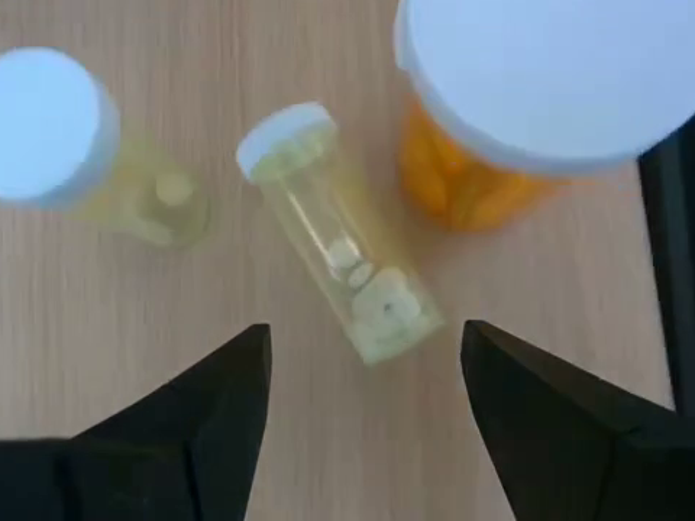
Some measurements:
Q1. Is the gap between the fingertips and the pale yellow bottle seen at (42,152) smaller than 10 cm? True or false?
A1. true

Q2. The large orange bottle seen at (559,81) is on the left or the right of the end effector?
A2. right

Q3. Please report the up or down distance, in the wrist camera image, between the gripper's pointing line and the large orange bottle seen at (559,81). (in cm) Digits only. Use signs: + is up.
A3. +5.6

